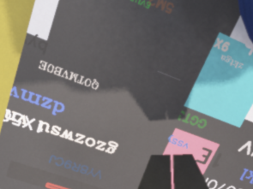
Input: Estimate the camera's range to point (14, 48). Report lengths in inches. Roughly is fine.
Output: roughly 5 in
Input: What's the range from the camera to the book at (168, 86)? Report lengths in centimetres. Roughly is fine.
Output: roughly 12 cm
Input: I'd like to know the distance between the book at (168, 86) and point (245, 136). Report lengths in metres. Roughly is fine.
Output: roughly 0.04 m
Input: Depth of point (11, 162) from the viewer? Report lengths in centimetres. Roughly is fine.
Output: roughly 13 cm
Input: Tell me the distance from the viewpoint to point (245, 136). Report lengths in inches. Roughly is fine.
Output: roughly 5 in
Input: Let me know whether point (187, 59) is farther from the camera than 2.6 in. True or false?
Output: true
